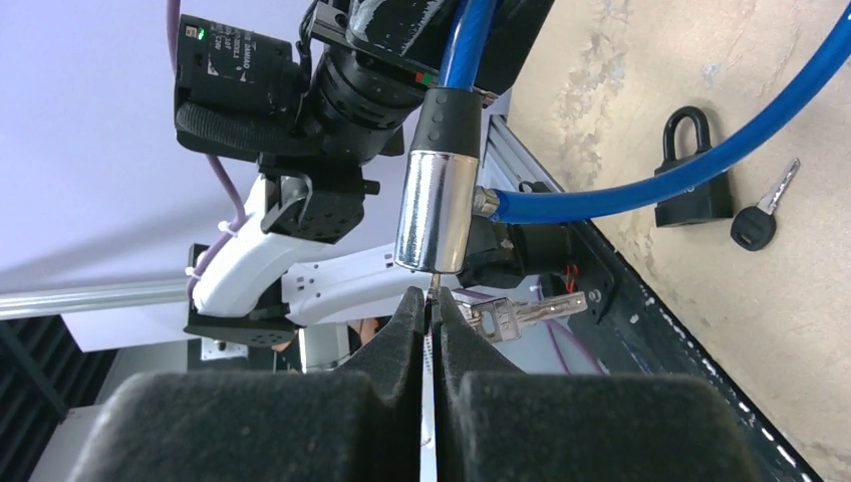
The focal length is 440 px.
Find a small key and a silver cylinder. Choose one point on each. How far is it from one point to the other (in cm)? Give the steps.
Small key: pixel (755, 223), depth ≈ 28.5 cm
Silver cylinder: pixel (433, 233), depth ≈ 12.9 cm
Gap across the image ≈ 21.3 cm
Depth gap = 28.5 - 12.9 = 15.6 cm
Straight-line distance = sqrt(gap across the image^2 + depth gap^2) = sqrt(21.3^2 + 15.6^2) = 26.4 cm
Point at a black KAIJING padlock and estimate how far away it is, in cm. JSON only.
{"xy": [701, 205], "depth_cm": 30.2}
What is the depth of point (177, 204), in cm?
68.4
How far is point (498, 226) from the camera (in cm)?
46.8
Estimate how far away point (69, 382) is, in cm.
299.9
